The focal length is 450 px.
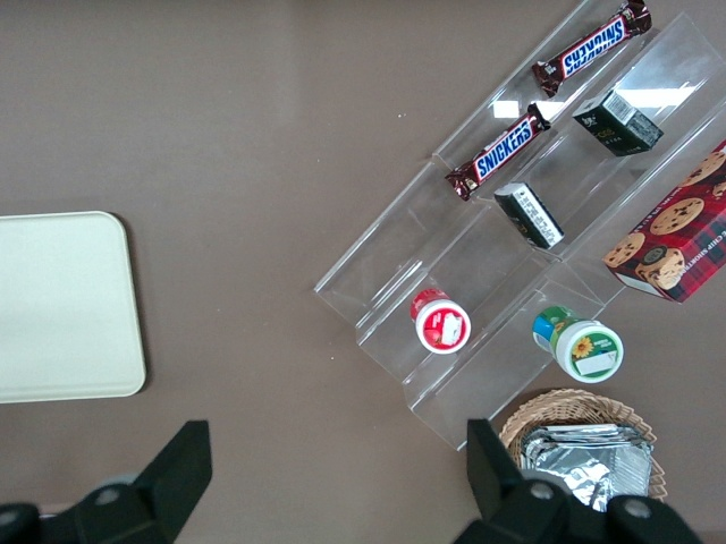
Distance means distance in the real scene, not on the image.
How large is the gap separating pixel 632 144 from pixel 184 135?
517mm

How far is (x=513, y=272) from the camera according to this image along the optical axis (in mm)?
596

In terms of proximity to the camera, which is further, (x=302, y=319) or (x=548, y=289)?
(x=302, y=319)

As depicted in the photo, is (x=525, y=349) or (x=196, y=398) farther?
(x=196, y=398)

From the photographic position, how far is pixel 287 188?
58.6cm

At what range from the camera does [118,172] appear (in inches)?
23.08

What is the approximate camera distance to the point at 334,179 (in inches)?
22.99

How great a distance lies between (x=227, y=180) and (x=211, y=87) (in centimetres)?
11.5

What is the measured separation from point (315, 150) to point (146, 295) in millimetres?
301

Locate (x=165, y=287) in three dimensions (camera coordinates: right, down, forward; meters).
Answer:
(-0.277, 0.025, 0.610)

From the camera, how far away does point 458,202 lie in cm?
58.2

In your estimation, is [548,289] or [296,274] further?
[296,274]

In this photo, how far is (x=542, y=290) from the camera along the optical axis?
0.551 meters

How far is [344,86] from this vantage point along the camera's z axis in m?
0.565

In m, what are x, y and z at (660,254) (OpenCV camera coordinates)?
(0.259, -0.013, 0.403)

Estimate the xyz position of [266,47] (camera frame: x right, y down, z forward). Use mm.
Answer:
(-129, -275, 560)

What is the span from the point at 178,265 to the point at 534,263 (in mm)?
472

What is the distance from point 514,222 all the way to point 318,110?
0.923 feet

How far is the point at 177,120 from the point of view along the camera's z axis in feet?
1.886

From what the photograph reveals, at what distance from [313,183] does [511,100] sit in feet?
0.879

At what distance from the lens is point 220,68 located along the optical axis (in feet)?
1.851
